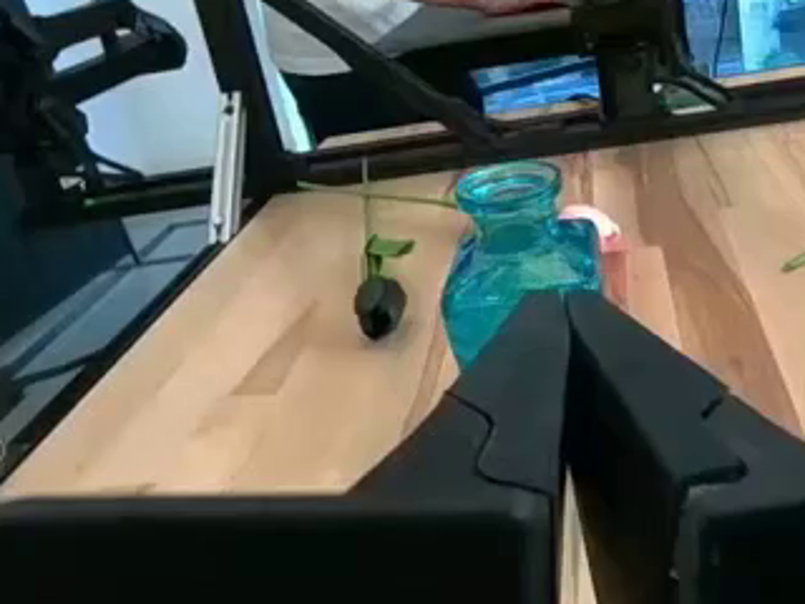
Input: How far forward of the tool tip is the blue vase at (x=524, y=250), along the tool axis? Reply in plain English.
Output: The forward offset of the blue vase at (x=524, y=250) from the gripper's fingertips along the approach axis is 0.212 m.
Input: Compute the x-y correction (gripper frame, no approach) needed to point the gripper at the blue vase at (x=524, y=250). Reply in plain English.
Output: Aligning the claw with the blue vase at (x=524, y=250) in the gripper frame takes 0.002 m to the right and 0.088 m down.
